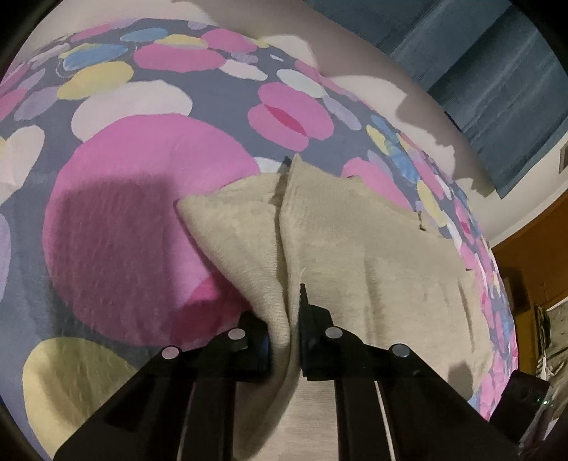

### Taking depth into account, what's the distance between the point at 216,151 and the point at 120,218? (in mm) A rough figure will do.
90

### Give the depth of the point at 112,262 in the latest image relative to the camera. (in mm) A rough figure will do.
85

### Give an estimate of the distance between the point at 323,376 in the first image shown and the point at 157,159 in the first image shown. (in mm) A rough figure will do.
156

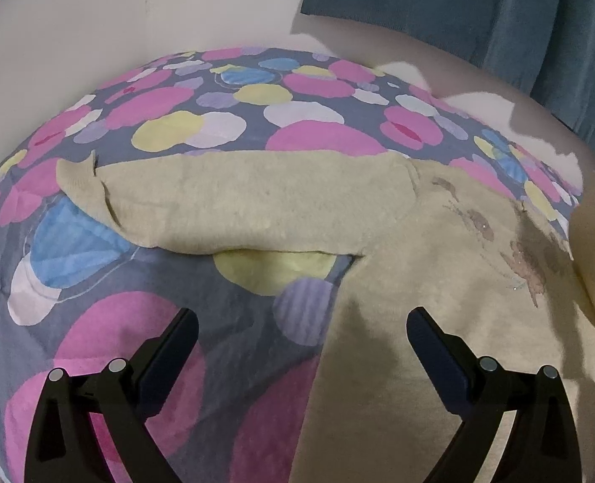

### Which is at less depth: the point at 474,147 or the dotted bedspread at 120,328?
dotted bedspread at 120,328

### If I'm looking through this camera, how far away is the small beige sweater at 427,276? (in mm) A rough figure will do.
192

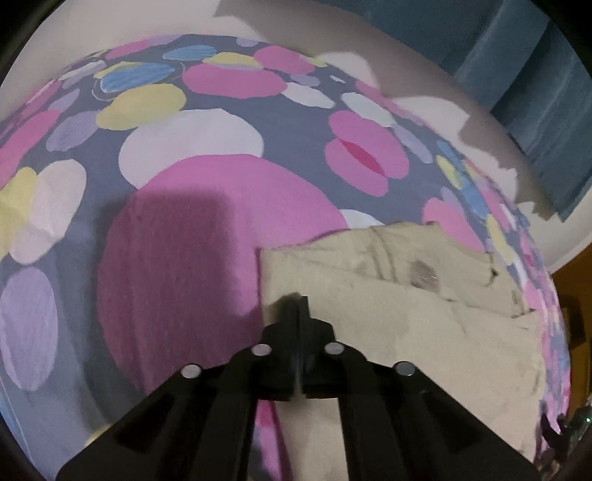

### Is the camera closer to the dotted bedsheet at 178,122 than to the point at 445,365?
no

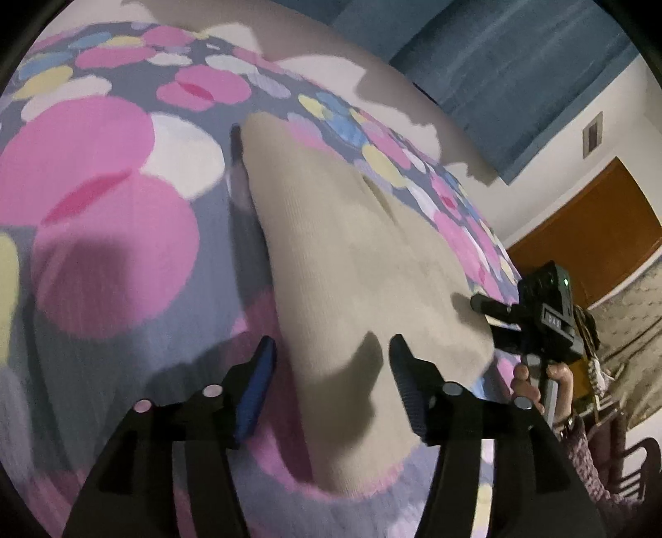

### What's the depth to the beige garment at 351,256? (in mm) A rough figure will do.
157

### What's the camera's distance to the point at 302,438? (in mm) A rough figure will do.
108

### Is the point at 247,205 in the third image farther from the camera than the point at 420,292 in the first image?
no

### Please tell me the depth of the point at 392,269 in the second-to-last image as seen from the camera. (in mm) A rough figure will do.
155

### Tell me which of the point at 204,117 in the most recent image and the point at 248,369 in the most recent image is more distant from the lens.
point at 204,117 in the most recent image

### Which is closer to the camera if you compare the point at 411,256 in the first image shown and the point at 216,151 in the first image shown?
point at 216,151 in the first image shown

